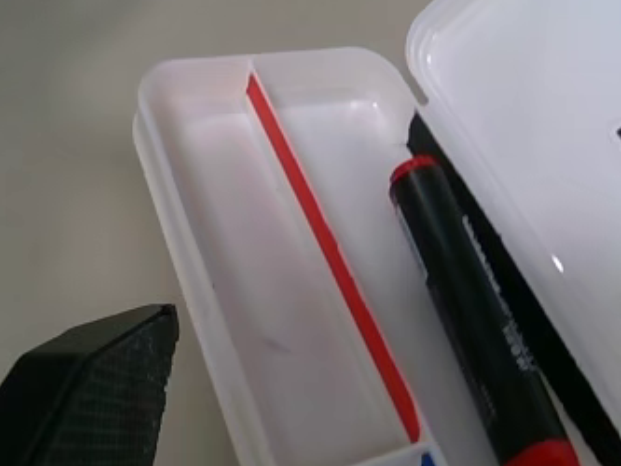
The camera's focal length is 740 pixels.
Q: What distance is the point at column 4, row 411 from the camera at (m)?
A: about 0.068 m
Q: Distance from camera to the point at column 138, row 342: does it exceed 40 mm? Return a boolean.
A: true
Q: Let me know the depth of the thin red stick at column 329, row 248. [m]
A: about 0.194 m
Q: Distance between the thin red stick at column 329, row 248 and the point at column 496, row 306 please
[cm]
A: about 4.6 cm
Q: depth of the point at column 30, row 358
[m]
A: about 0.076 m
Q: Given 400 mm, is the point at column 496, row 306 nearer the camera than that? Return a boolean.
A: true
